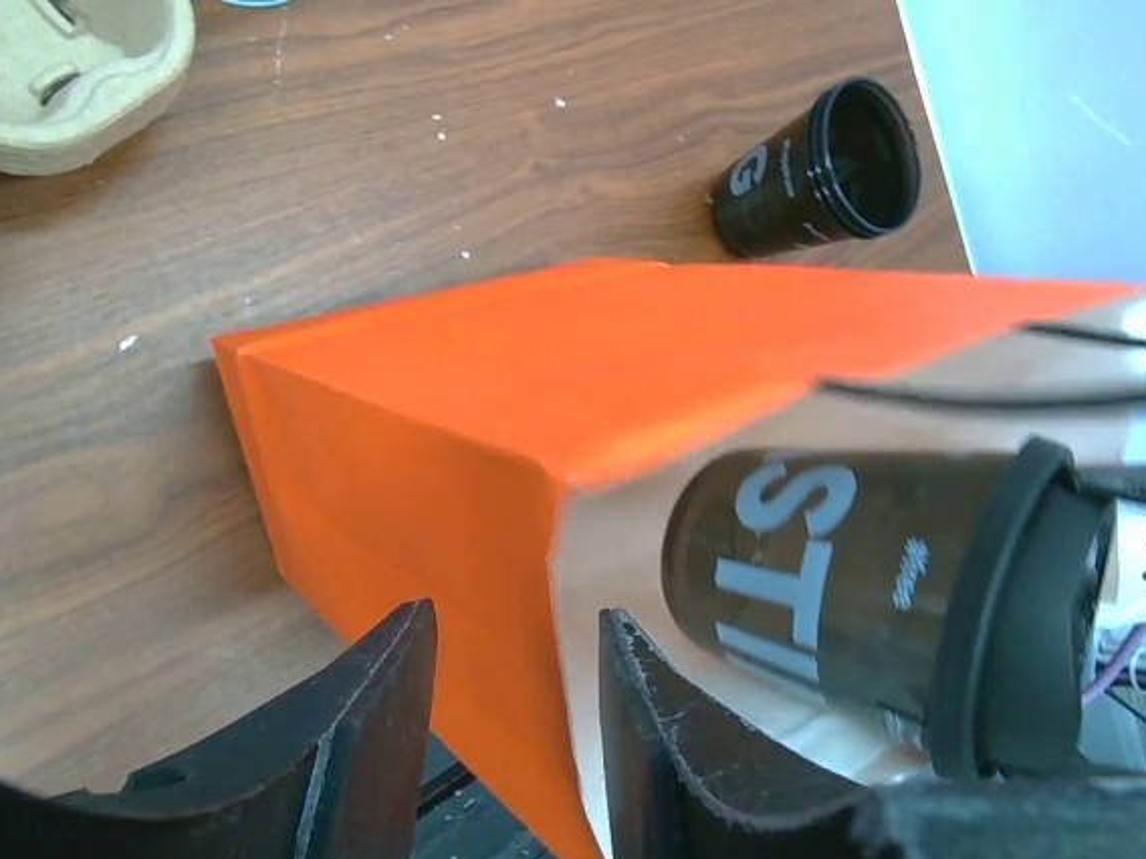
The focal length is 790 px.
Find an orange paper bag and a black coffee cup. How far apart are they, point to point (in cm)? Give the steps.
Orange paper bag: at (438, 434), depth ≈ 17.8 cm
Black coffee cup: at (820, 166), depth ≈ 43.1 cm
Difference in the image plane ≈ 23.9 cm
Depth difference = 43.1 - 17.8 = 25.3 cm
Total distance = sqrt(difference in the image plane^2 + depth difference^2) = sqrt(23.9^2 + 25.3^2) = 34.8 cm
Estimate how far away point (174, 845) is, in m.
0.04
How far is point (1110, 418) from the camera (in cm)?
23.3
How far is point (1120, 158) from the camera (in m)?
0.62
